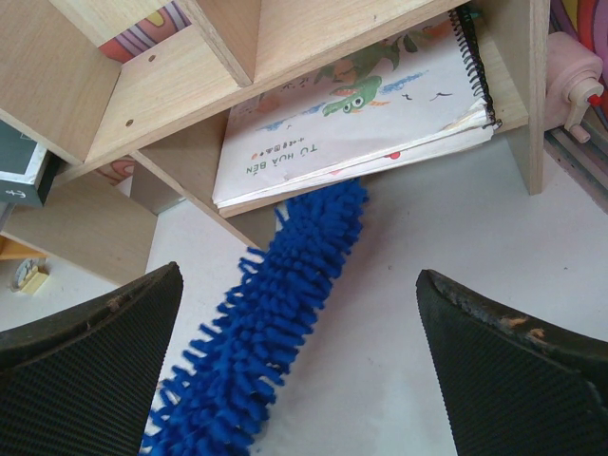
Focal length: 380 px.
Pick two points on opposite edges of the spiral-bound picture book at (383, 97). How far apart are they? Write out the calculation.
Real size ≈ 28.4 cm
Edges: (224, 139), (484, 72)
Size in the image = √((484 − 224)² + (139 − 72)²) = 268 px
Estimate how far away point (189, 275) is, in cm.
57.3
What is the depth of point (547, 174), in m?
0.397
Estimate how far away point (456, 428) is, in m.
0.113
